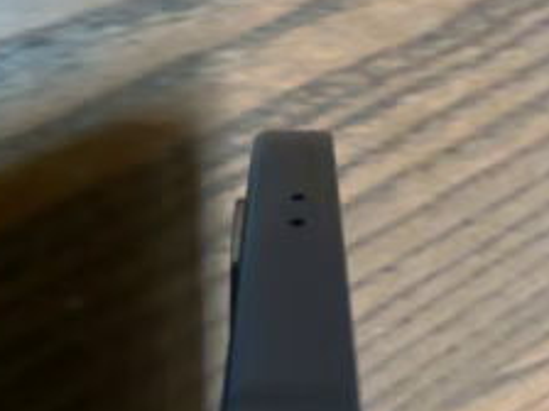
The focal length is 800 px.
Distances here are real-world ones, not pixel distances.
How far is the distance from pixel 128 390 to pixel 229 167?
3.2 centimetres

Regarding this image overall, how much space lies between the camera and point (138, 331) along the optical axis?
101 mm

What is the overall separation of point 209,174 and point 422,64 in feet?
0.12

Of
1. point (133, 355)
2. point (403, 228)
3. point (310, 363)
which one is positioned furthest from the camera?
point (403, 228)

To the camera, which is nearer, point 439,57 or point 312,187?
point 312,187

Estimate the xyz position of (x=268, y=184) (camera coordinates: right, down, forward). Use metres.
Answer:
(-0.001, -0.002, 0.092)

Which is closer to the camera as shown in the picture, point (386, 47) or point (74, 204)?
point (74, 204)

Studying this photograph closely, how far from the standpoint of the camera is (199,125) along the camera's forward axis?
9.7 cm

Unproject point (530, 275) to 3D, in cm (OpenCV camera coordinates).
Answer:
(5.1, 1.4, 16.0)

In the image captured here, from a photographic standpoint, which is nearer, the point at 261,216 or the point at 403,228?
the point at 261,216

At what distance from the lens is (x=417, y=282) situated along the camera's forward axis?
0.448ft

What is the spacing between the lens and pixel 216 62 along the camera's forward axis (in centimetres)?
9.5

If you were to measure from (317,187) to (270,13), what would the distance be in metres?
0.02

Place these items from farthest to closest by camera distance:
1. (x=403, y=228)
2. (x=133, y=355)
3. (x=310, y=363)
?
(x=403, y=228) > (x=133, y=355) > (x=310, y=363)

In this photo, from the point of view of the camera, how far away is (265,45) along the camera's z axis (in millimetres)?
98

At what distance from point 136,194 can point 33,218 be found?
0.01 m

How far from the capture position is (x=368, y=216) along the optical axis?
122mm

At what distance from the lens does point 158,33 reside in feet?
0.29

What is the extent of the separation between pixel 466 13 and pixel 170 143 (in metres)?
0.05

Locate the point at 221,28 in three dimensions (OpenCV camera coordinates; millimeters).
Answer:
(-6, -20, 94)

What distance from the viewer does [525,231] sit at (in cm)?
15.3

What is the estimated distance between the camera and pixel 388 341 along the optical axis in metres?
0.14

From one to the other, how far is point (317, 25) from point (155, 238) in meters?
0.03
